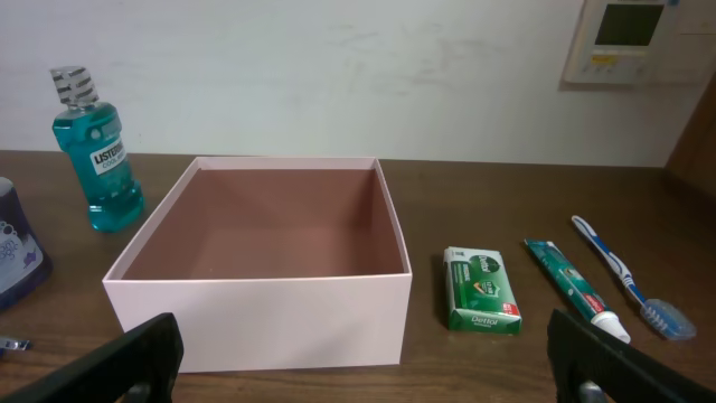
The width across the green packet works out to 5.4 centimeters.
Measured from the camera, the toothbrush located at [662, 315] is 31.3 centimeters away.
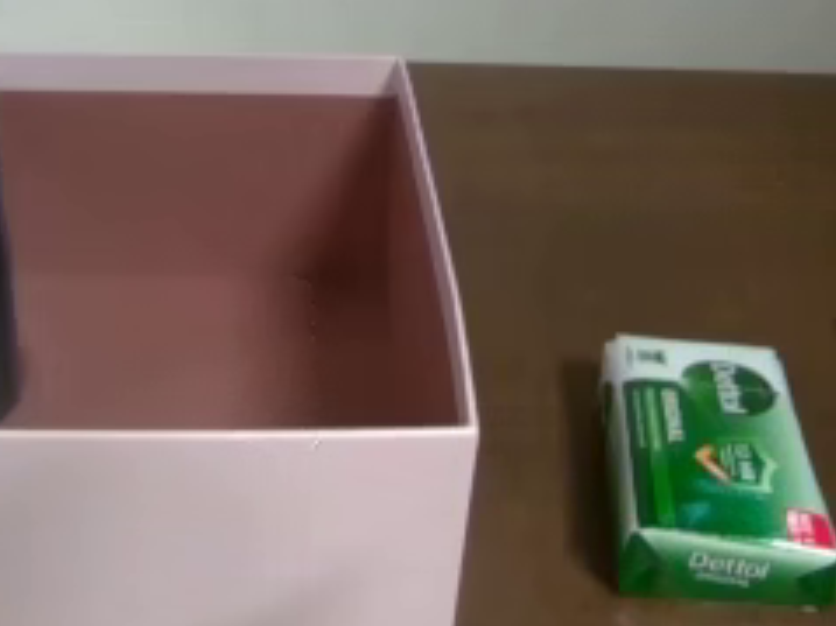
Measured from the camera, the green packet is 30.7 centimeters away.
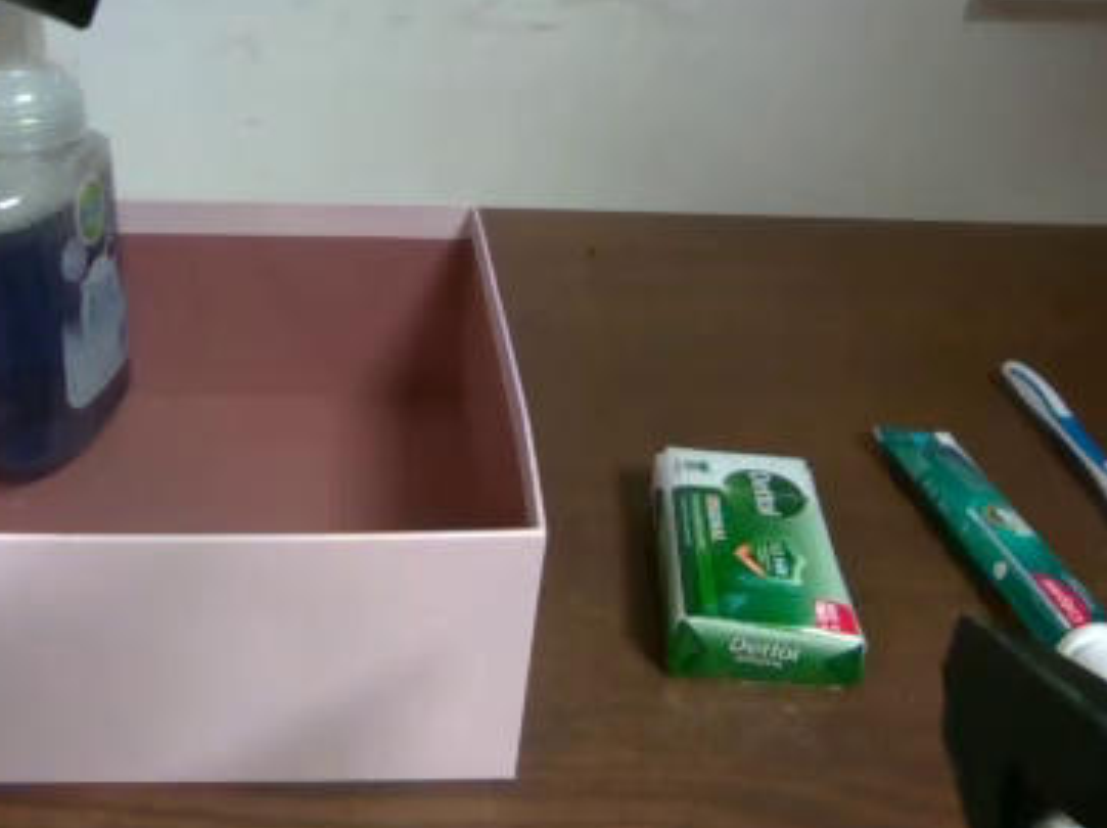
Measured from the camera, the green packet is 30.7 centimeters away.
